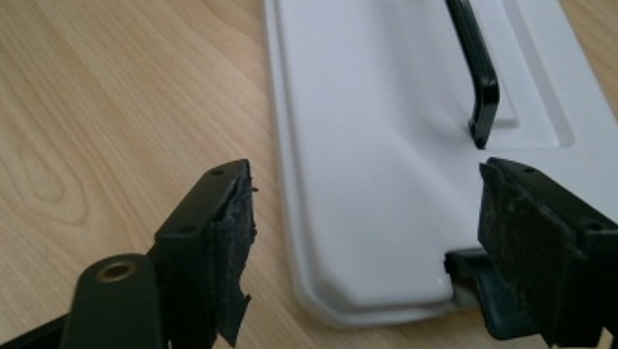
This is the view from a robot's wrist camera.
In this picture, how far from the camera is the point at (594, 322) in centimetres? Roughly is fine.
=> 7
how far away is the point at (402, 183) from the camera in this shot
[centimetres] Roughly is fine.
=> 17
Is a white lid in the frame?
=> yes
